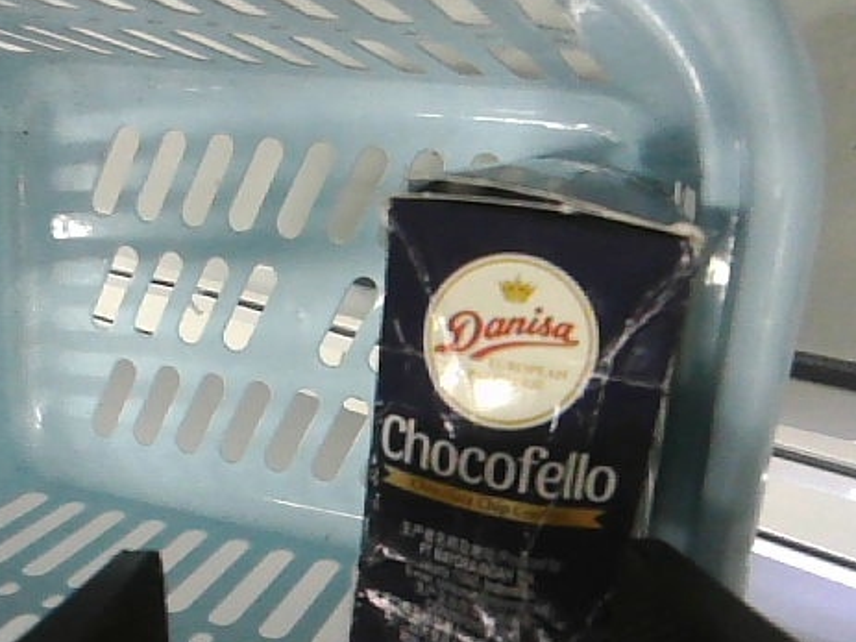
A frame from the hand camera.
Question: What's the move from fingertips to the basket seen at (257, 82), per gripper axis? A rough figure will do. Say it as you would aloud.
Answer: left: thirty-nine millimetres, then up: fifty-eight millimetres, then forward: one hundred ninety-seven millimetres

Question: What's the move from fingertips to the cookies seen at (496, 528), per gripper axis? A rough figure will do. Say it as you would aloud.
Answer: right: fourteen millimetres, then up: eleven millimetres, then forward: four millimetres

